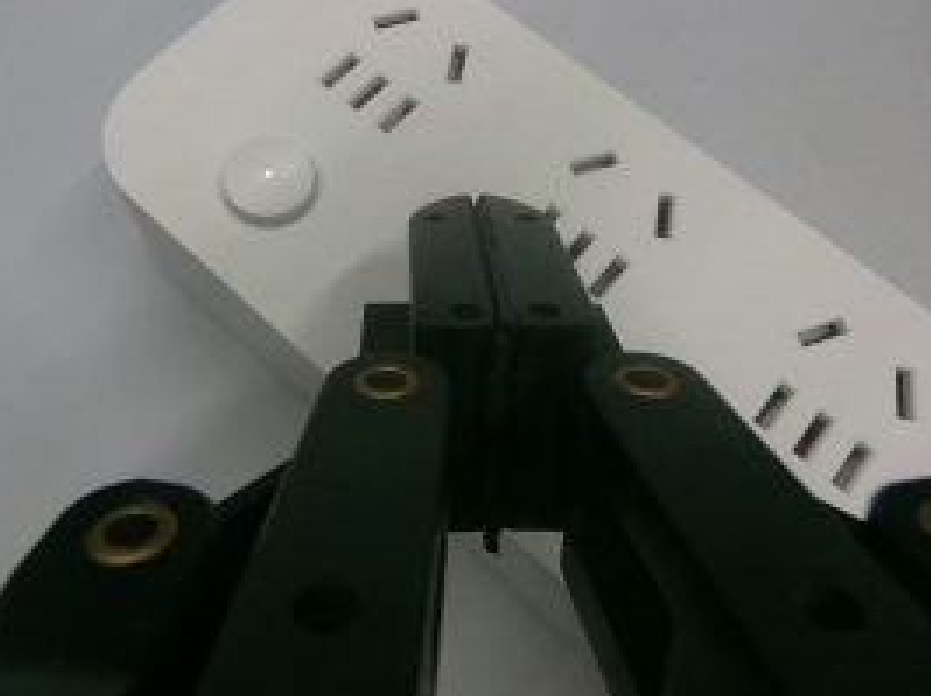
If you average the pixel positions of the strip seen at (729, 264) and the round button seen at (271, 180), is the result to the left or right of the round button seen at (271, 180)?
right

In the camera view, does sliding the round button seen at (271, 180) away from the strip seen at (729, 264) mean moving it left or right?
left

